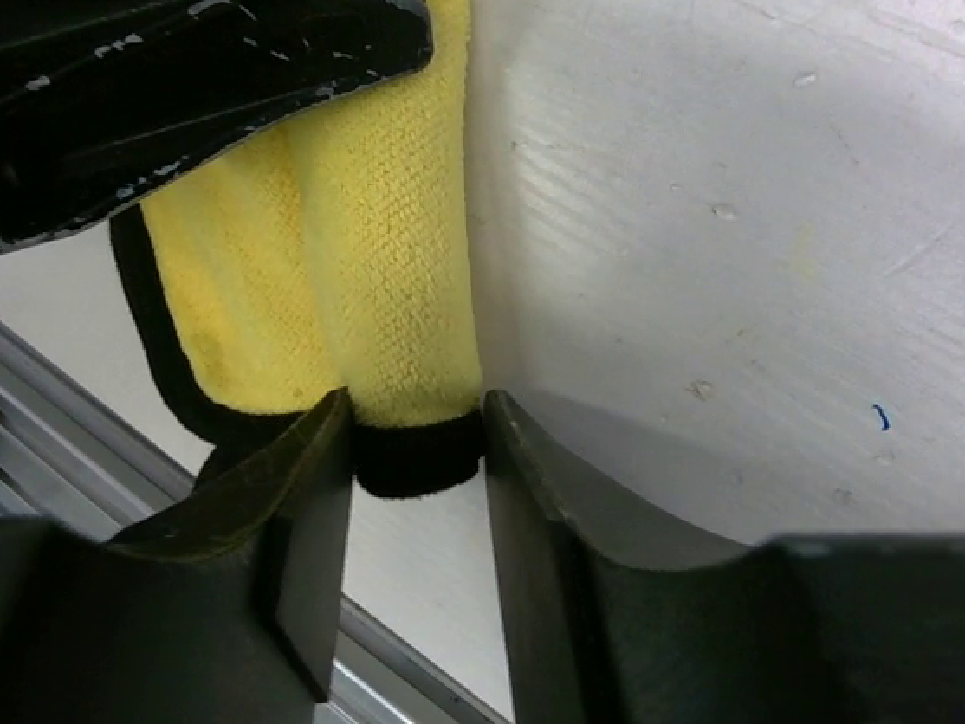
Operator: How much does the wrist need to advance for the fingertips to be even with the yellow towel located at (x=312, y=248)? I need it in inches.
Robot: Looks like 0.9 inches.
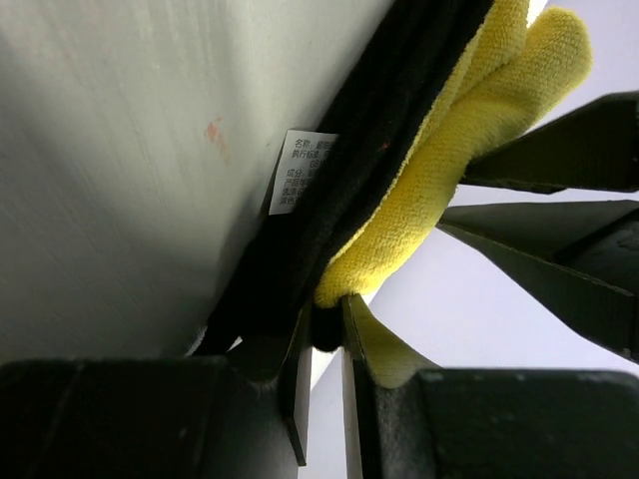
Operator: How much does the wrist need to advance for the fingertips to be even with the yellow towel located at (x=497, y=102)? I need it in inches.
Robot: Looks like 1.5 inches.
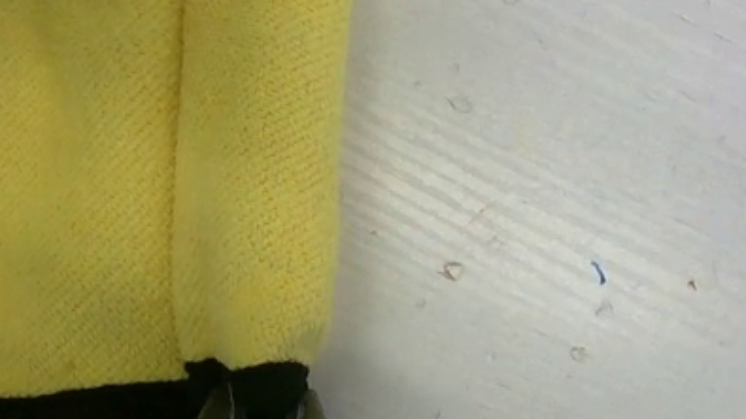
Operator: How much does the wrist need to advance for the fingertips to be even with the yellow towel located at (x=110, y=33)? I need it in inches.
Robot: Looks like 2.2 inches.
